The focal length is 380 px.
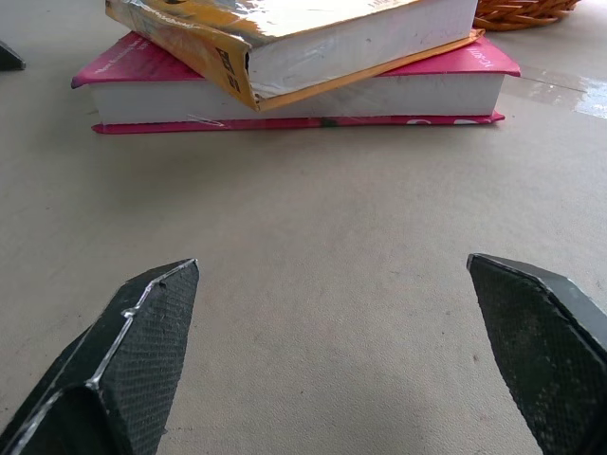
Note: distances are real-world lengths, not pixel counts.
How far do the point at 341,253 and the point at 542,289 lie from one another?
0.084 m

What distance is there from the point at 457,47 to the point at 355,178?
0.366 ft

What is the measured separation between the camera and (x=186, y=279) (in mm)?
90

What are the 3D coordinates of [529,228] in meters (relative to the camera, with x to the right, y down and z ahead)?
(0.098, 0.000, 0.157)

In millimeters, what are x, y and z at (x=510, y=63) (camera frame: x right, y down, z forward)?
(118, -91, 205)

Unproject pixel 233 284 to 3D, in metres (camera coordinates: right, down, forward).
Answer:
(-0.024, 0.021, 0.138)

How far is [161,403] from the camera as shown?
75 mm

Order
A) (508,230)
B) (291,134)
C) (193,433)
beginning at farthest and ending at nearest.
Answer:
(291,134)
(508,230)
(193,433)

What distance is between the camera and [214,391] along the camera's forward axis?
0.110 meters

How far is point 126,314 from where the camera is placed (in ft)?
0.217

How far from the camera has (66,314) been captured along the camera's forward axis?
128 mm

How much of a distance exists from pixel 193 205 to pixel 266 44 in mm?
76

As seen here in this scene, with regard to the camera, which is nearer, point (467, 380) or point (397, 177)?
point (467, 380)

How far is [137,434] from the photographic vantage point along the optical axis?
6.4cm

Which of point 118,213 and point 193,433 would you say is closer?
point 193,433

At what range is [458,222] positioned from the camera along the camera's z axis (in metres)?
0.161

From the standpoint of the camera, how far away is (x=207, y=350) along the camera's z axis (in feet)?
0.394

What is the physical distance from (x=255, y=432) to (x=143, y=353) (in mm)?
51

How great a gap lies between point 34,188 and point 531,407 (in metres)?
0.212

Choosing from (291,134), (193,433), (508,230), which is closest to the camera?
(193,433)

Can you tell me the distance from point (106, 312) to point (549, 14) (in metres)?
0.430

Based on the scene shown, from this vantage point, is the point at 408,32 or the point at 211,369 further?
the point at 408,32

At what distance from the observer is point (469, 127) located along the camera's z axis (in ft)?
0.730
